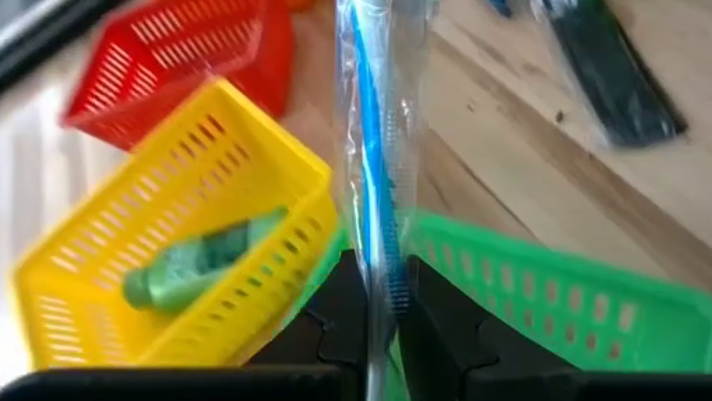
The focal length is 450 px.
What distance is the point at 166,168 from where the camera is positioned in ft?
0.842

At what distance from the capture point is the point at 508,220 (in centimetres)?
21.9

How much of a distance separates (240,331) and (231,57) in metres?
0.259

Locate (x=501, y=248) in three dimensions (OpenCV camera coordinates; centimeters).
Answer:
(4.6, 1.5, 14.3)

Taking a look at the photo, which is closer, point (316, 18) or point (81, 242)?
point (81, 242)

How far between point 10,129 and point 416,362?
0.589 m

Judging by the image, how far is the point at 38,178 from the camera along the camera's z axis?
1.354 ft

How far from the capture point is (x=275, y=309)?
0.688 feet

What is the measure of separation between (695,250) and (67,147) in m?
0.479

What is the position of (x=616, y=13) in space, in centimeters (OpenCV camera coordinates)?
(14.2, -10.2, 25.0)

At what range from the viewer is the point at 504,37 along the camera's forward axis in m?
0.273

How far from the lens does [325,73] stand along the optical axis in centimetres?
32.1

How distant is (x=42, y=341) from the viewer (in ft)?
0.713

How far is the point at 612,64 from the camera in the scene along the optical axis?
0.229 m

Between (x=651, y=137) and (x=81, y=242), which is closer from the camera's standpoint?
(x=651, y=137)

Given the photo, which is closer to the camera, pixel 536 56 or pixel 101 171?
pixel 536 56

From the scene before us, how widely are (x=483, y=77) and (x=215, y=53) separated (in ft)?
0.765

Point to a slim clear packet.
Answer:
(373,116)
